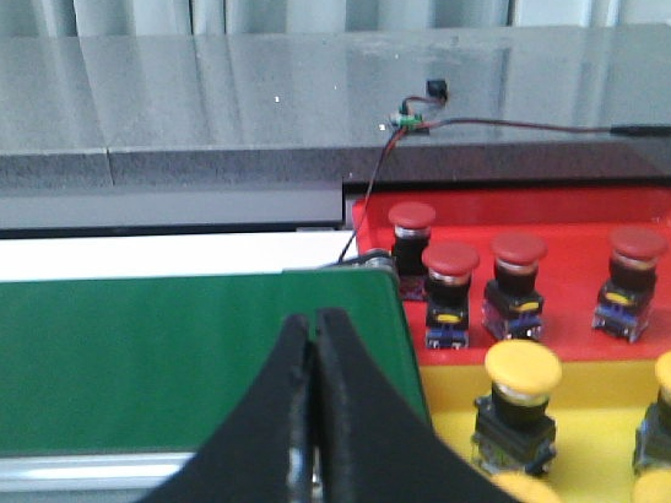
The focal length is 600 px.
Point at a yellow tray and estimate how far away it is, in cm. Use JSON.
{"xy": [600, 399], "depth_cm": 37.9}
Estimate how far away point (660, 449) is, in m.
0.32
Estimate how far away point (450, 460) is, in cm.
6.7
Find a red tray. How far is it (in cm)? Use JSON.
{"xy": [575, 220], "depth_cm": 59.7}
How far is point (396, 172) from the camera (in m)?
0.57
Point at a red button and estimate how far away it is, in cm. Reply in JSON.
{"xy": [450, 258], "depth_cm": 40.4}
